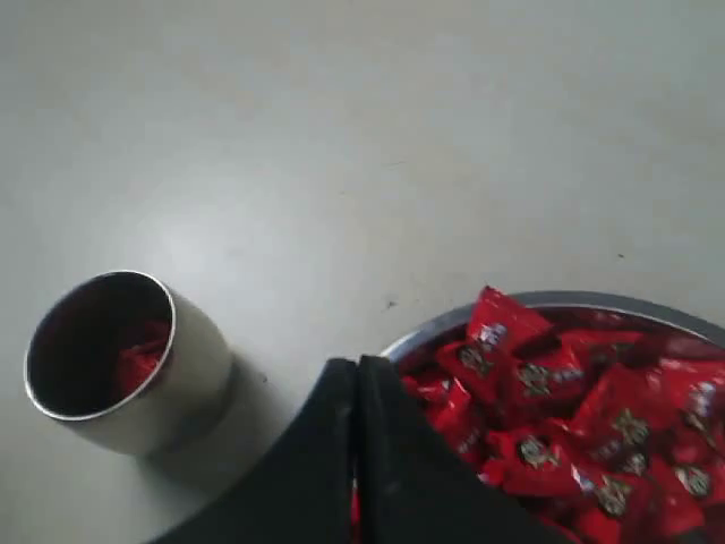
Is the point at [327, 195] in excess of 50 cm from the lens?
no
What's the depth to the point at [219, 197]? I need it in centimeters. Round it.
Roughly 37 cm from the viewpoint.
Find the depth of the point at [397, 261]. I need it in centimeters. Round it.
It's 32 cm away.
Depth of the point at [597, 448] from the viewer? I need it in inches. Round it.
Roughly 9 in.
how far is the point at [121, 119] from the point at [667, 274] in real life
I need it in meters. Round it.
It's about 0.38 m.
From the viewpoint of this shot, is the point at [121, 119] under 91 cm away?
yes
